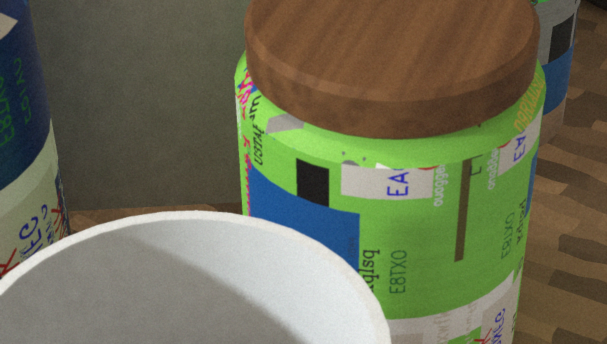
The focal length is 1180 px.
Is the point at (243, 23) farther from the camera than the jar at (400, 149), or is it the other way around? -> point at (243, 23)
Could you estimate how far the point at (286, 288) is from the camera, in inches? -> 10.7
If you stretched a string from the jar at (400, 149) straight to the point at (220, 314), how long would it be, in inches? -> 2.4
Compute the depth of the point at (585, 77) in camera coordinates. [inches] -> 19.9
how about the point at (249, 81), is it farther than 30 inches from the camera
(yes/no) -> no
